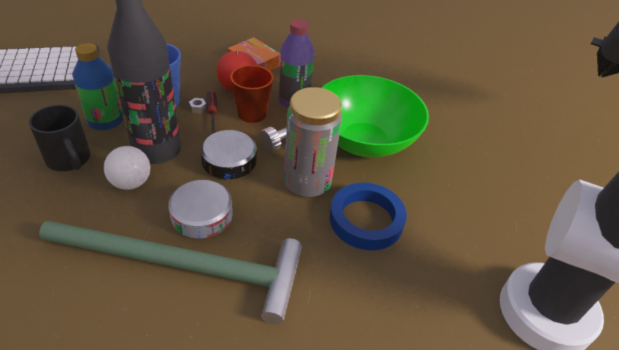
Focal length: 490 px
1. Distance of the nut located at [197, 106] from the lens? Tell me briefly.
Estimated at 0.844 m.
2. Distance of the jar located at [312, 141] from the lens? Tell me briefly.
Estimated at 0.646 m.
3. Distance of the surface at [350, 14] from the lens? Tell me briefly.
Estimated at 1.162 m.
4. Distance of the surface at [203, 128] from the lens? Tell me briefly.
Estimated at 0.823 m.
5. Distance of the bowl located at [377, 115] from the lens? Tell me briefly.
Estimated at 0.867 m.
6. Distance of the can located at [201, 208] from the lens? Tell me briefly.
Estimated at 0.652 m.
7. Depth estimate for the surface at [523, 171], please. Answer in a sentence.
It's about 0.809 m away.
